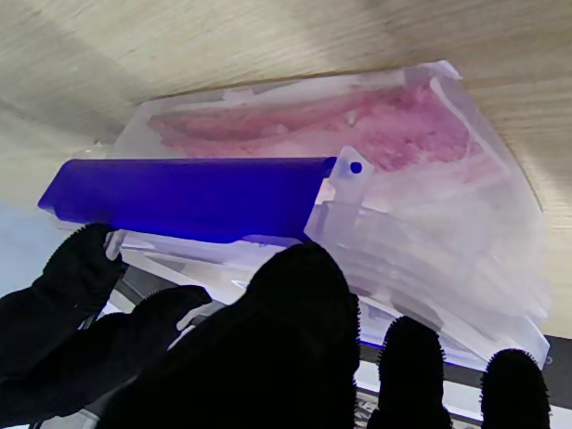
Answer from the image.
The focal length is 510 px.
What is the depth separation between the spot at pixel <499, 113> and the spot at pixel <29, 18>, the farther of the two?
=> 6.5 cm
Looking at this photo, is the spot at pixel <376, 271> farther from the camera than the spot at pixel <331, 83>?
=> no
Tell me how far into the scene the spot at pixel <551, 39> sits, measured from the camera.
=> 12.7 cm
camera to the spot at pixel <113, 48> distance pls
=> 22.9 cm
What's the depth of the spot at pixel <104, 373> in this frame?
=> 22.5 cm
